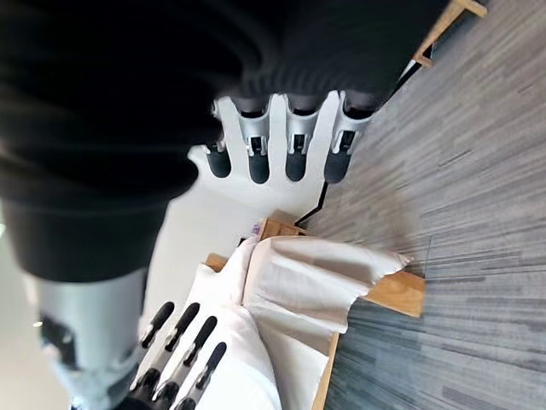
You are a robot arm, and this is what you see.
What is the Euclidean distance between the surface at (345, 388) and the surface at (257, 336)? Tell me briefly.
I get 59.9 cm.

Work out how far the surface at (257, 336) is from the camera's viewpoint. Tell me briefly.
The surface at (257, 336) sits about 73.1 cm away.

depth of the surface at (39, 46)
Tell me briefly.
4.6 cm, roughly.

Does the surface at (251, 371) appear closer to the camera than the surface at (24, 220) in this picture? Answer yes or no.
No

Does the surface at (48, 279) fall at a range of less than 10 cm from the camera? Answer yes or no.
Yes

What is the depth value of the surface at (345, 388)? Tell me briefly.
107.2 cm from the camera.

